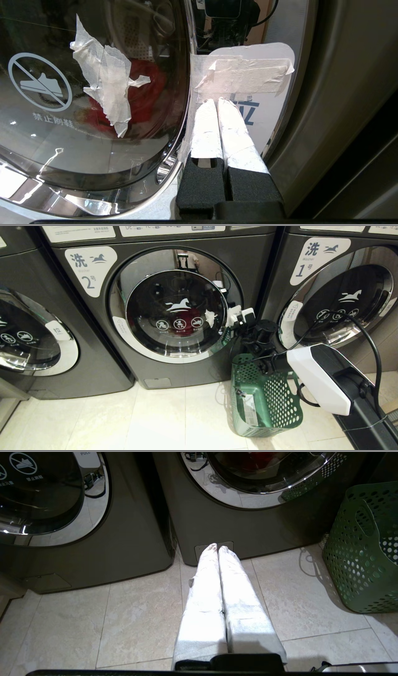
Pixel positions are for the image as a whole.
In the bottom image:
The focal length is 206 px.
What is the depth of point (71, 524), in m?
0.66
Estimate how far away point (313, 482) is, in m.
0.66
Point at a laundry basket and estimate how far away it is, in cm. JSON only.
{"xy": [357, 554], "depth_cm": 62.5}
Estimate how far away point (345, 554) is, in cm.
70.1
